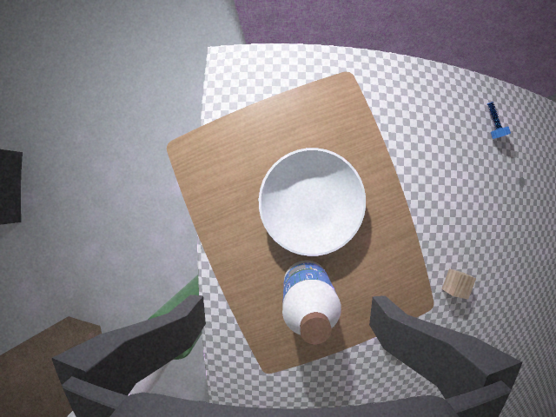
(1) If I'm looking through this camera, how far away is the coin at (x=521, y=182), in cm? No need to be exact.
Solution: 37cm.
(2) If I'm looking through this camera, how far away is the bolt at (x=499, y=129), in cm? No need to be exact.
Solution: 34cm.
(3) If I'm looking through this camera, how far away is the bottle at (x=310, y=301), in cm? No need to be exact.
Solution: 27cm.
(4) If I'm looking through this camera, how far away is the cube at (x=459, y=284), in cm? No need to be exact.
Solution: 35cm.
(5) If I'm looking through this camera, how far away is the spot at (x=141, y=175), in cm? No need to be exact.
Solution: 103cm.
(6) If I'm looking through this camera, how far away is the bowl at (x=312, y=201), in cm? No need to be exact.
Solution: 38cm.
